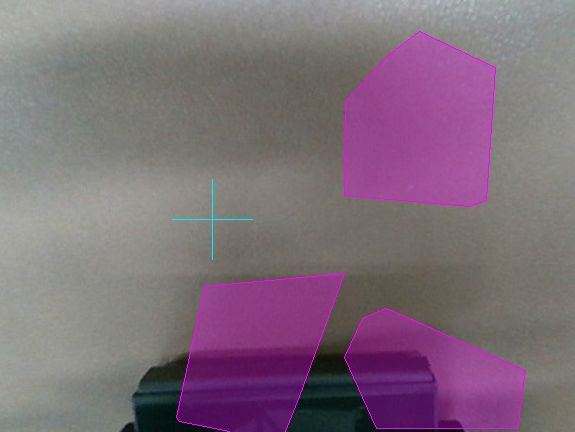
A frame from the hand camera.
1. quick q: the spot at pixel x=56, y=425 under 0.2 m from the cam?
Yep.
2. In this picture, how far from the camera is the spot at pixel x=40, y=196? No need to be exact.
Roughly 0.14 m.
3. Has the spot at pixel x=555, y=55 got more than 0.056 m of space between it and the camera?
Yep.
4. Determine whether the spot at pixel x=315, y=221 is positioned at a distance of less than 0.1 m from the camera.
Nope.
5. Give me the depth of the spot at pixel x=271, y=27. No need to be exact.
Roughly 0.12 m.
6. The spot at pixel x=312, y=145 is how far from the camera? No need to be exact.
Roughly 0.13 m.
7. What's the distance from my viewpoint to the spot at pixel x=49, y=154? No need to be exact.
Roughly 0.14 m.
